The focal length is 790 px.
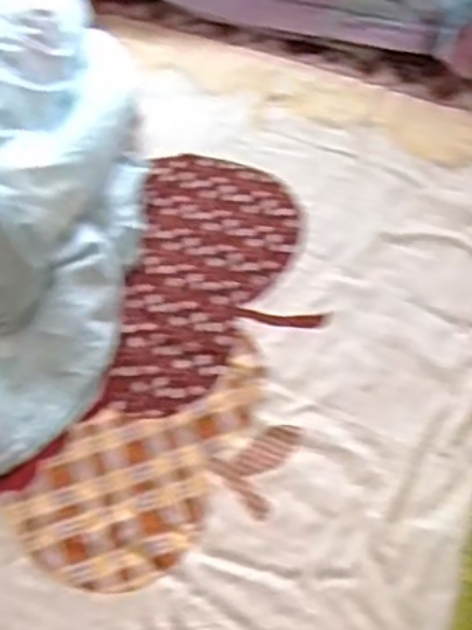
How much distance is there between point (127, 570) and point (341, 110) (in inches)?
29.04

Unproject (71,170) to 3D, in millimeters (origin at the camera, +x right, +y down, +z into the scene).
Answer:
(-204, -179, 992)

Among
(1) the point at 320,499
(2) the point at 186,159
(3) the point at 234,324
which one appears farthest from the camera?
(2) the point at 186,159

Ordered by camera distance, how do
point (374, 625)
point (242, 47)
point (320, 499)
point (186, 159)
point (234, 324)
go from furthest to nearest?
point (242, 47) > point (186, 159) > point (234, 324) > point (320, 499) > point (374, 625)

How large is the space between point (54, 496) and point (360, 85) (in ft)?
2.510

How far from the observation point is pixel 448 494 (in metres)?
0.870

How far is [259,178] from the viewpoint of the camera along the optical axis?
1.140 metres

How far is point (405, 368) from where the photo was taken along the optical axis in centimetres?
95.5

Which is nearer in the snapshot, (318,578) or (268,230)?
(318,578)

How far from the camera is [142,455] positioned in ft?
3.009

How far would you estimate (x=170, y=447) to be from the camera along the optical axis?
92.1 cm

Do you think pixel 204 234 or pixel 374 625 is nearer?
pixel 374 625

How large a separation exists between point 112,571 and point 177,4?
3.049 ft

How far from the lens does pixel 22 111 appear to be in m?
1.018

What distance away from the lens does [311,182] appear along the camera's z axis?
112.6cm

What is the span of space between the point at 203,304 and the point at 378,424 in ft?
0.894

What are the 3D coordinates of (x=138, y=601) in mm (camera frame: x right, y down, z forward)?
(-102, 301, 812)

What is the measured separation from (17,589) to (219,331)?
1.270 ft

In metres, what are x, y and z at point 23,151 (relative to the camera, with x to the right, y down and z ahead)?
(-0.254, -0.195, 0.957)

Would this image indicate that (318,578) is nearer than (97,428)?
Yes

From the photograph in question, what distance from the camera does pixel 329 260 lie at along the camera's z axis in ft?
3.439

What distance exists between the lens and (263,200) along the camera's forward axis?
1.117 m

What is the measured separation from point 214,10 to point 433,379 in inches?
28.84
